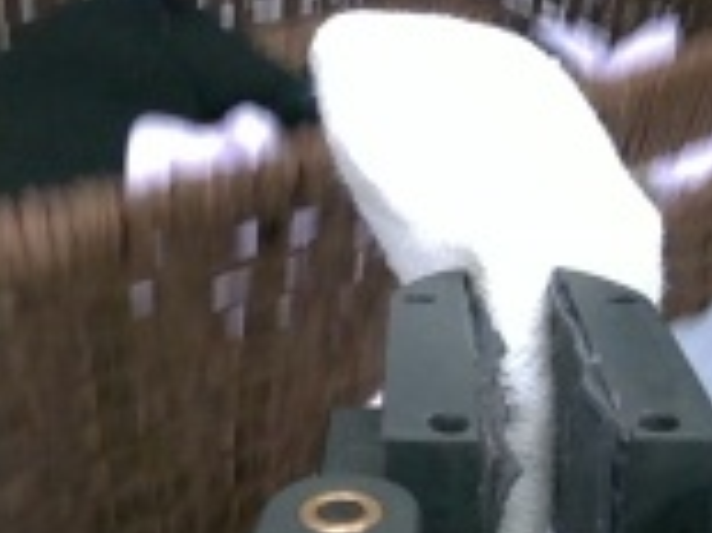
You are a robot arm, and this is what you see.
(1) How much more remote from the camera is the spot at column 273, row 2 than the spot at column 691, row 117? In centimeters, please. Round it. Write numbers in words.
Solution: Twenty-three centimetres
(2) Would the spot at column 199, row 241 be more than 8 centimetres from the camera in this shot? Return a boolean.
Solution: True
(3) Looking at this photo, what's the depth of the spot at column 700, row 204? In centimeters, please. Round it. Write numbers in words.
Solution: Twenty-nine centimetres
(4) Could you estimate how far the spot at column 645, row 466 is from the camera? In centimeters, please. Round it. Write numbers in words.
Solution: Seven centimetres
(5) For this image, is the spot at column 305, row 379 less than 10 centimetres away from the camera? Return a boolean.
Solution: False
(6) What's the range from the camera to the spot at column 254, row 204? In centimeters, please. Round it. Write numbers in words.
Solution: Sixteen centimetres
